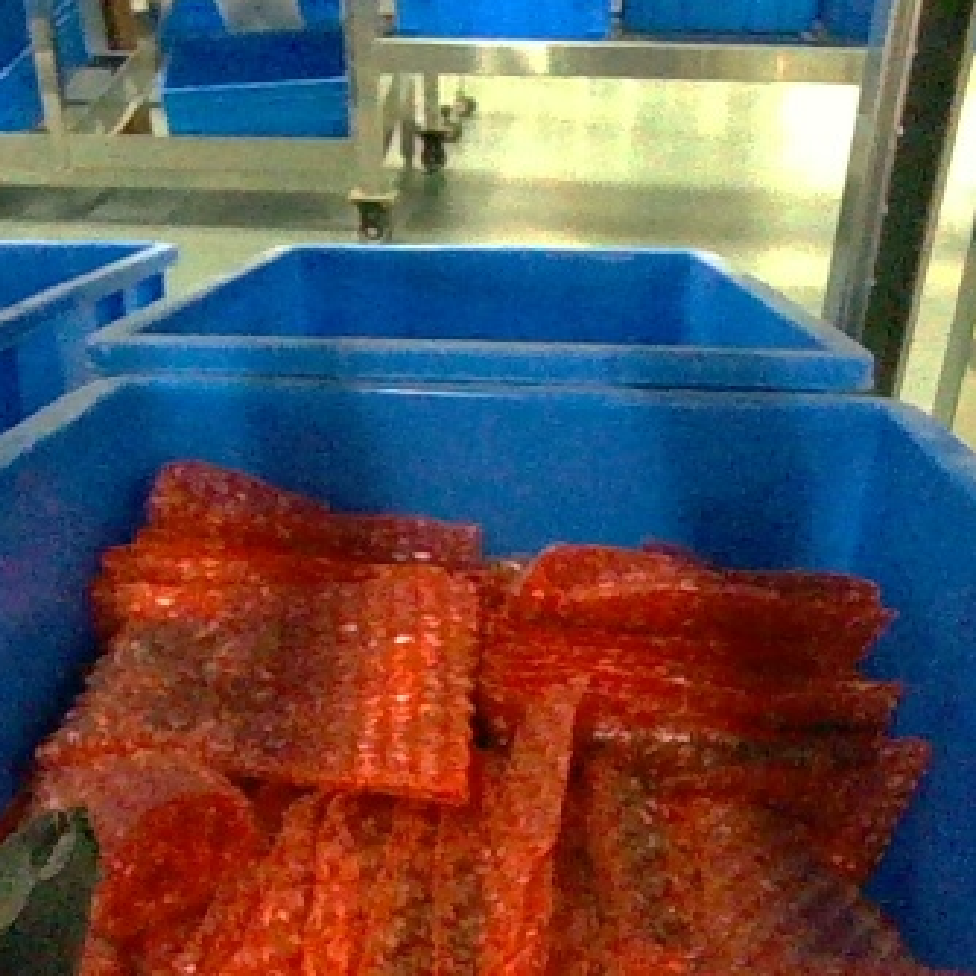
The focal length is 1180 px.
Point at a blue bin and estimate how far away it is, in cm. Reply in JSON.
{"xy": [319, 314], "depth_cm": 92.2}
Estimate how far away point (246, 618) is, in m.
0.424
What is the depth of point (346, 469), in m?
0.510
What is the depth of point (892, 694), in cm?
41.2
